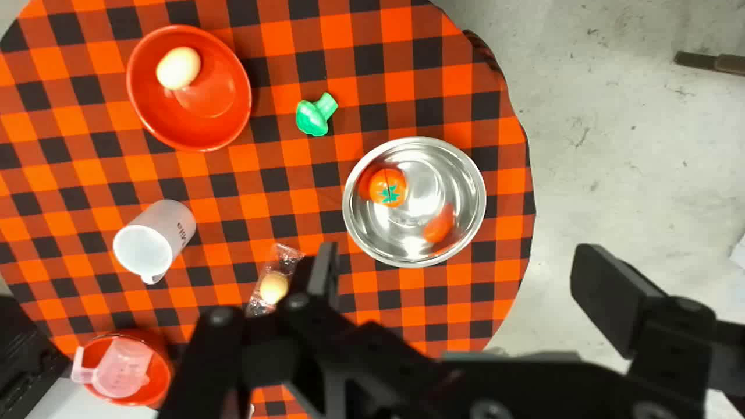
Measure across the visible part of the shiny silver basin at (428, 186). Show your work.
Physical span: about 19.9 cm
Edges: (342, 202), (486, 202)
Apparent span = 486 - 342 = 144 px
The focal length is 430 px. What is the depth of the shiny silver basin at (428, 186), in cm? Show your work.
Depth = focal length * physical span / apparent span = 430 * 19.9 / 144 = 59.4 cm
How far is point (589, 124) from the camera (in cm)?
138.0
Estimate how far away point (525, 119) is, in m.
1.379
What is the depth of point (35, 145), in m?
0.640
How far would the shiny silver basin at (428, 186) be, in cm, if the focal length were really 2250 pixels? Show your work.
Depth = focal length * physical span / apparent span = 2250 * 19.9 / 144 = 310.9 cm
